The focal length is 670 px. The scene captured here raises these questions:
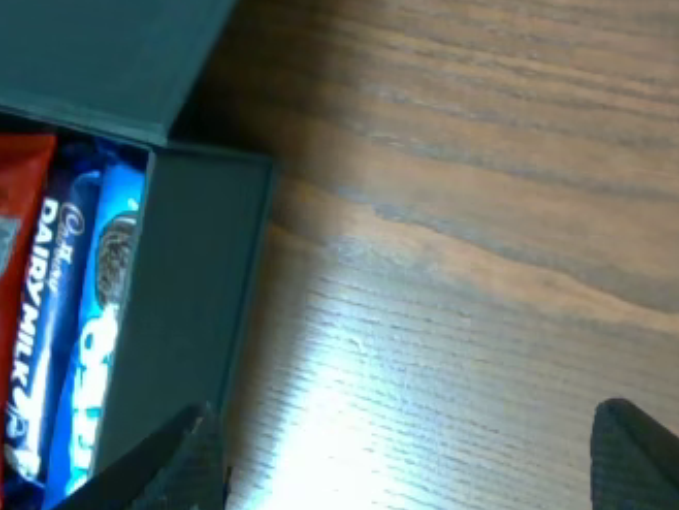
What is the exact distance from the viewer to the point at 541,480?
0.244 meters

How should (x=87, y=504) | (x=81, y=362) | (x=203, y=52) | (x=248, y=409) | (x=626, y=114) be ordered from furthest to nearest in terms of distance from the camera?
(x=248, y=409) → (x=81, y=362) → (x=626, y=114) → (x=203, y=52) → (x=87, y=504)

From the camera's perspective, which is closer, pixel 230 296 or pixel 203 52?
pixel 203 52

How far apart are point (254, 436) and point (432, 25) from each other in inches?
6.90

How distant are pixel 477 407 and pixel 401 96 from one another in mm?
119

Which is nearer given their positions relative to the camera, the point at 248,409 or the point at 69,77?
the point at 69,77

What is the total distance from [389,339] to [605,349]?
0.079 metres

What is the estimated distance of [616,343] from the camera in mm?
231

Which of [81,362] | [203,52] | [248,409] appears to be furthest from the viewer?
[248,409]

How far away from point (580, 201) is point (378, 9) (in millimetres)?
103

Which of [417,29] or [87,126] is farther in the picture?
[417,29]

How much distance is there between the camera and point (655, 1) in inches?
8.50

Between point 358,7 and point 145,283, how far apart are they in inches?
5.04

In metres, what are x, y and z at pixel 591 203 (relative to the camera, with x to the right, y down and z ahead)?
(0.089, -0.018, 0.229)

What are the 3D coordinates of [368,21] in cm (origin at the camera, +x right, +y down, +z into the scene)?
(1.1, -8.8, 24.7)

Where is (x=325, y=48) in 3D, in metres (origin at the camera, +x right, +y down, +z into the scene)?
(-0.005, -0.079, 0.254)

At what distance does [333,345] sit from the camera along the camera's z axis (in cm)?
26.4

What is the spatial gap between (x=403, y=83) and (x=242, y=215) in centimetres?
7.7

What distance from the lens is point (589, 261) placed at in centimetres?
23.1

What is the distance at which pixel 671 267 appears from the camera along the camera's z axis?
223 mm

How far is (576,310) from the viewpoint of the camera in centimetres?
23.4

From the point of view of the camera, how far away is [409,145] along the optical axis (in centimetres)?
24.7

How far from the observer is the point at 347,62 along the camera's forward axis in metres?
0.251
